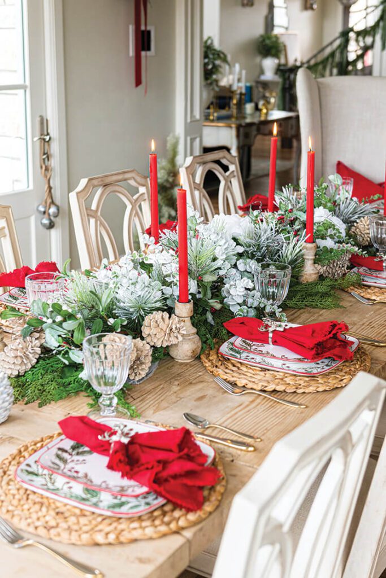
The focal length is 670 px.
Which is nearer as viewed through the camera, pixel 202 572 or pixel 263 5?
pixel 202 572

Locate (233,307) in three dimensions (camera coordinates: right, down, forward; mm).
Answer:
(87, 40, 1430)

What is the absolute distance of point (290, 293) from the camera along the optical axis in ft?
5.34

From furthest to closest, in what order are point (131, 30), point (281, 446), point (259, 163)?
1. point (259, 163)
2. point (131, 30)
3. point (281, 446)

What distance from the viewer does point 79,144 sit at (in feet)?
10.8

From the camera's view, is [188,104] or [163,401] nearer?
[163,401]

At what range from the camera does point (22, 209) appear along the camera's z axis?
3010 millimetres

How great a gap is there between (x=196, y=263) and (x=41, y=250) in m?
1.89

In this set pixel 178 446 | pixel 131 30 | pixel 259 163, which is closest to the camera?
pixel 178 446

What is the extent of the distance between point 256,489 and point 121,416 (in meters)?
0.52

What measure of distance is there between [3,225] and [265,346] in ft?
3.14

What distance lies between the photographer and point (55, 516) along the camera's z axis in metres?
0.79

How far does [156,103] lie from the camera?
3852mm

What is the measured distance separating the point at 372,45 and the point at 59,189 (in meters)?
3.20

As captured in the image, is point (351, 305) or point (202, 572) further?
point (351, 305)

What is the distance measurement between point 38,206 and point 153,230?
5.75 feet

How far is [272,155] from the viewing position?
1809 mm

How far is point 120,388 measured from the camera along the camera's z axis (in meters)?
1.08

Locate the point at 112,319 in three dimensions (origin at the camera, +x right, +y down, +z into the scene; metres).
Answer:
(-0.15, 0.06, 1.22)

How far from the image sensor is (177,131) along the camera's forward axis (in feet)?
13.3

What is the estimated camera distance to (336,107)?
374 centimetres

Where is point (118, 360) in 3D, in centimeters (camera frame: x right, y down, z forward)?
(-11, 11, 101)

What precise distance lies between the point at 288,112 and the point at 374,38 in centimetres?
320
